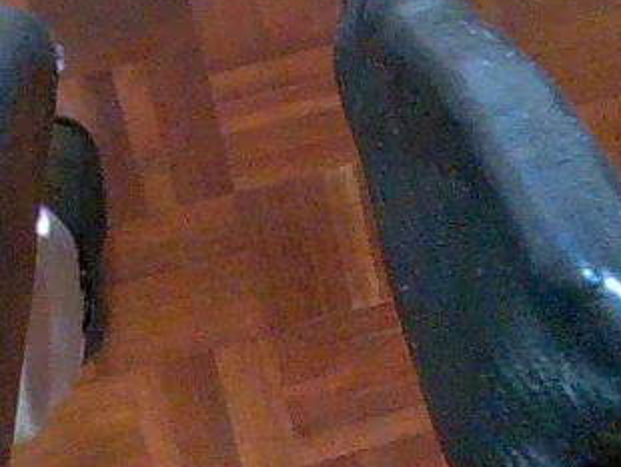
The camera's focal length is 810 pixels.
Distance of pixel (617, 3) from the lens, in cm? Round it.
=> I'd estimate 72 cm.
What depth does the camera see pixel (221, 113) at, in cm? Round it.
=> The camera is 67 cm from pixel (221, 113).
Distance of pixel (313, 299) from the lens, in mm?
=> Maybe 722 mm.
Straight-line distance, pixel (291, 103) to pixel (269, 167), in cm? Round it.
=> It's about 6 cm.
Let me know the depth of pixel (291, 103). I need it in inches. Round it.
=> It's roughly 27 in from the lens.
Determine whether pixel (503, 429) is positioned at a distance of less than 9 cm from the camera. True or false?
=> true
